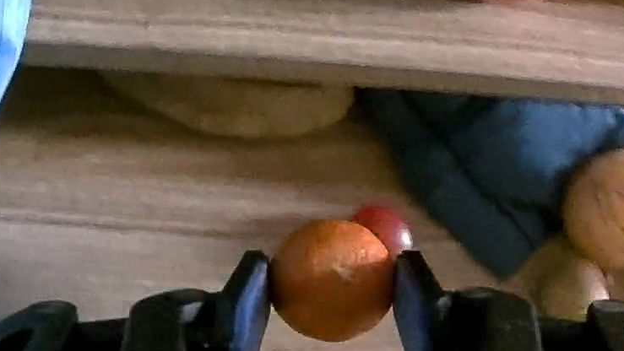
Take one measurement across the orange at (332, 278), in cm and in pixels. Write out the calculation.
Physical span: about 2.8 cm
Endpoints: (332, 219), (332, 342)
Apparent span = 342 - 219 = 123 px
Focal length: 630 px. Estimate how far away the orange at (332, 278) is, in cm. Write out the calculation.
Depth = focal length * physical span / apparent span = 630 * 2.8 / 123 = 14.3 cm
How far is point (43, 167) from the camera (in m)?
0.22
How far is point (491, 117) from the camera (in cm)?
21.8
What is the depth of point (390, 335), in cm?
21.0
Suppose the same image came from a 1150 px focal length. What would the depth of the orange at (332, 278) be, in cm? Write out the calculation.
Depth = focal length * physical span / apparent span = 1150 * 2.8 / 123 = 26.2 cm
